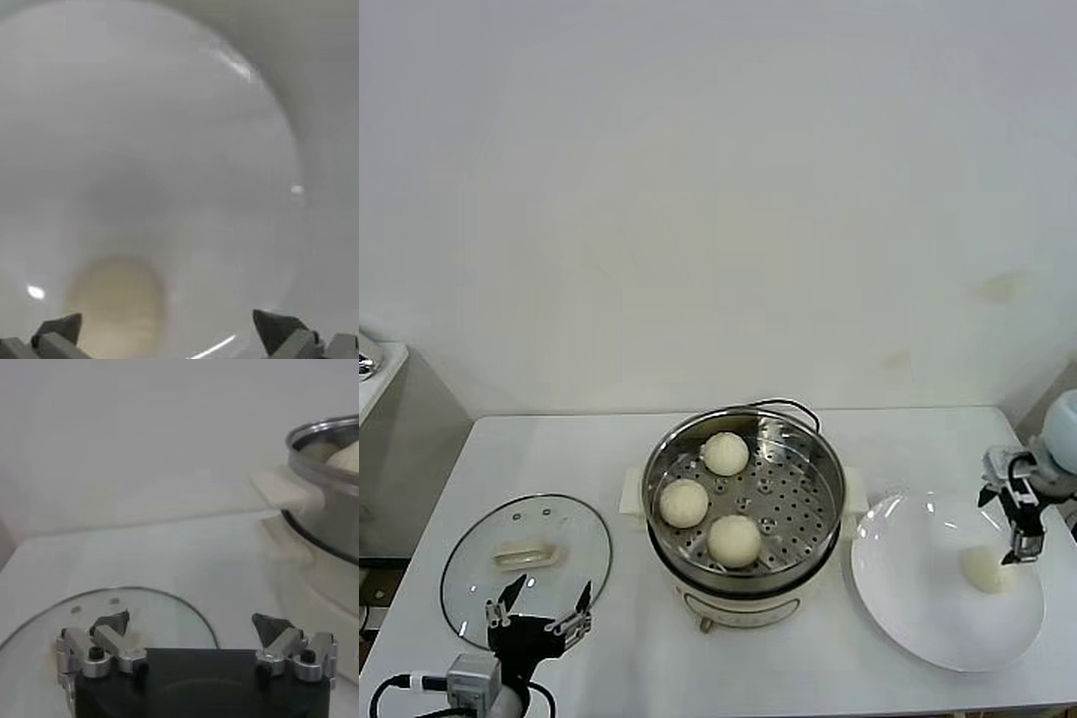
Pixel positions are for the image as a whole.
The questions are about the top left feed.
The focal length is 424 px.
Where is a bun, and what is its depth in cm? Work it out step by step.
Location: (116, 303)
Endpoints: (67, 309), (163, 309)
Size in the image = 163 - 67 = 96 px
Real size ≈ 8.0 cm
Distance from the camera = focal length * real size / size in the image = 424 * 8.0 / 96 = 35.3 cm
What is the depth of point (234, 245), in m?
0.358
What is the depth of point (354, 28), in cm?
36.0
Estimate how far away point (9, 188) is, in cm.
33.0
